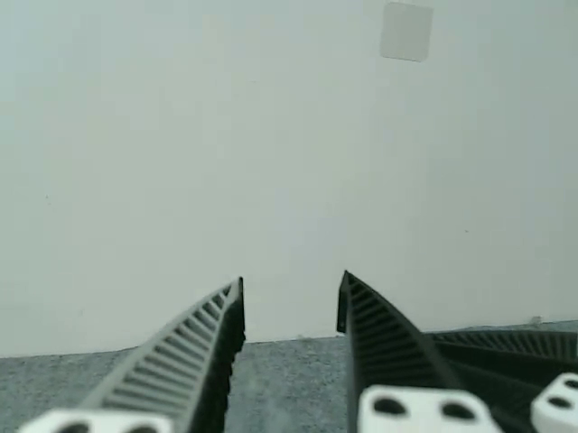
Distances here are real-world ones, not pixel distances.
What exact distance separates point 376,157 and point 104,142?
302 millimetres

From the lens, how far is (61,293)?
45.6 centimetres

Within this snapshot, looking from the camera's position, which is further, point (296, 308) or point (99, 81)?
point (296, 308)

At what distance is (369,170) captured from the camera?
48.0 cm

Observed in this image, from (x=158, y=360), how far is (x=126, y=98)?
15.76 inches

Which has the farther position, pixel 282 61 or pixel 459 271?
pixel 459 271

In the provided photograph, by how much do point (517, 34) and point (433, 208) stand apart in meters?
0.221

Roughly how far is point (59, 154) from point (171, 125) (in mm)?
120

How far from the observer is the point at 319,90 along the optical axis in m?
0.454

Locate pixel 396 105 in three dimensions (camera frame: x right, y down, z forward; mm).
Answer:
(126, -128, 469)

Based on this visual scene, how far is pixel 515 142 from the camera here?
49.8 centimetres

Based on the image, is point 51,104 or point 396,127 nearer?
point 51,104

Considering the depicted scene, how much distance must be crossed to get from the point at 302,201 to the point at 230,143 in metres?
0.106

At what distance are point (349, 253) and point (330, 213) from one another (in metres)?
0.056

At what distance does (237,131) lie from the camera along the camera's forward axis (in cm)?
45.1

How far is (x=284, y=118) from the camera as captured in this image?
455mm

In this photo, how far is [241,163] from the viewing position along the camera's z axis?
0.458m

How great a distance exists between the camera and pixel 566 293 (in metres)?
0.549

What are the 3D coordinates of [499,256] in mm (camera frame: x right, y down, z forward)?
(273, 50, 525)

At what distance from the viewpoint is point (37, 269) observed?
44.8cm

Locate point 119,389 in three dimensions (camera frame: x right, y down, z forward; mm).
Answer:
(-33, 34, 81)
